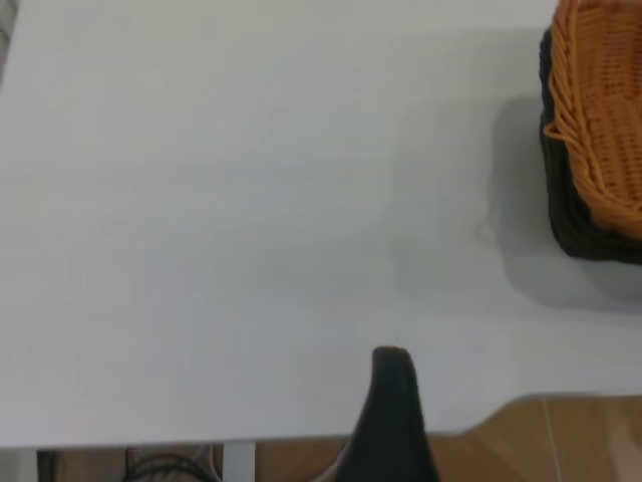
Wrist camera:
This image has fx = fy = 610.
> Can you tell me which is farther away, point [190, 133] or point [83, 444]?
point [190, 133]
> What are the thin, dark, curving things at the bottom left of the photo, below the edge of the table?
They are black cables.
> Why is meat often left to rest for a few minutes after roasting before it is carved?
Resting helps the meat hold on to its juices, so less runs out when it is cut.
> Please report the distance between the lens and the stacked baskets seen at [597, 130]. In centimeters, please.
49.5 cm
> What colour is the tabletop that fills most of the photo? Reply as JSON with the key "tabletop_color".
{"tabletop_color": "white"}
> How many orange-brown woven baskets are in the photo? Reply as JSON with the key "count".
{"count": 1}
